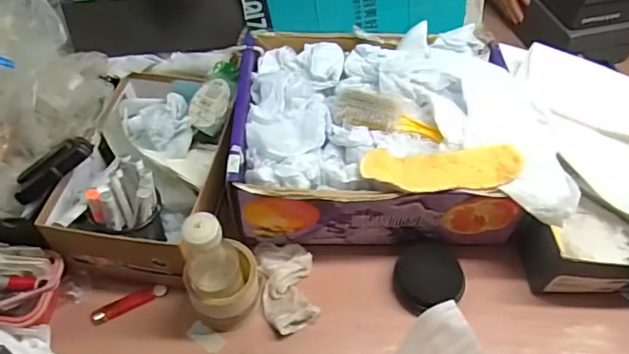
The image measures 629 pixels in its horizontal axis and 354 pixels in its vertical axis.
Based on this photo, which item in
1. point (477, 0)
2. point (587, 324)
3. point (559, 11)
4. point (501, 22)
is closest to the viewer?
point (587, 324)

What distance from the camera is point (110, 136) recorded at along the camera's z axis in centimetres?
74.0

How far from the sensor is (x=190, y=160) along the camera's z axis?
0.74 meters

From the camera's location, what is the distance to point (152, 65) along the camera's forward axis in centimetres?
79.5

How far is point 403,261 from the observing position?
68.3 cm

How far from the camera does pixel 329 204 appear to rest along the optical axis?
64.0 centimetres

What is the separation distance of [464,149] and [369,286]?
22.3cm

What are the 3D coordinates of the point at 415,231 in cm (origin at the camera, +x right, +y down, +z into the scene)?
(13.8, 7.5, 69.4)

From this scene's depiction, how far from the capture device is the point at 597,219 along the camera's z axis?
0.76 metres

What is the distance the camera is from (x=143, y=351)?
636 mm

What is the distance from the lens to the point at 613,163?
0.80m

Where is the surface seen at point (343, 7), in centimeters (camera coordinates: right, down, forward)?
(4.4, -26.0, 77.5)

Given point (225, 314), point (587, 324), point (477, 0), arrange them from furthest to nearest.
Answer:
1. point (477, 0)
2. point (587, 324)
3. point (225, 314)

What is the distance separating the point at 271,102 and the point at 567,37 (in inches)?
22.81

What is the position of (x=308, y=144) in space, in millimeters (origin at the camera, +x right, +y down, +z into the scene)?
(-8, -43, 684)

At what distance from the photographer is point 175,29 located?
75.1 cm

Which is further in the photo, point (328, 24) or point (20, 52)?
point (328, 24)

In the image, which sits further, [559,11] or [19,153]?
[559,11]

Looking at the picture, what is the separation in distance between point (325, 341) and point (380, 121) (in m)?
0.30

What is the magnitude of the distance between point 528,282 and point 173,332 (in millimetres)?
483

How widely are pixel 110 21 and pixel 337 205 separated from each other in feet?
1.85

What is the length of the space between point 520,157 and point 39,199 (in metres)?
0.61

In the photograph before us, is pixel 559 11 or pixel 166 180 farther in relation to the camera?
pixel 559 11
